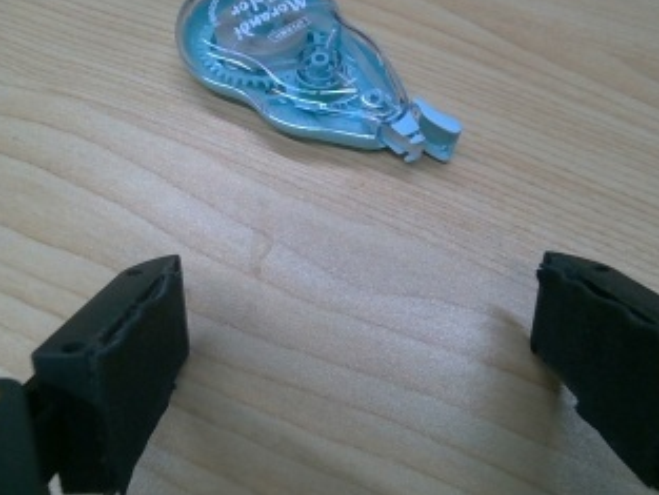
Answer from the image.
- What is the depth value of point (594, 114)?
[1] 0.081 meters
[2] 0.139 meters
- [2] 0.139 meters
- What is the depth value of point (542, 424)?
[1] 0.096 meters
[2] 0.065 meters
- [1] 0.096 meters
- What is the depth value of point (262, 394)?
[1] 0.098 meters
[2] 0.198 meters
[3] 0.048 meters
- [1] 0.098 meters
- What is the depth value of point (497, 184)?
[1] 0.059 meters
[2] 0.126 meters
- [2] 0.126 meters
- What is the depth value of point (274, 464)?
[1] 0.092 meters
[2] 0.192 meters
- [1] 0.092 meters
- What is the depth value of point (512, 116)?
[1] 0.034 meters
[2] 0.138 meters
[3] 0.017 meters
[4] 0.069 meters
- [2] 0.138 meters
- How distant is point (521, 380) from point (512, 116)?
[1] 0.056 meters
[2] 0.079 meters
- [2] 0.079 meters
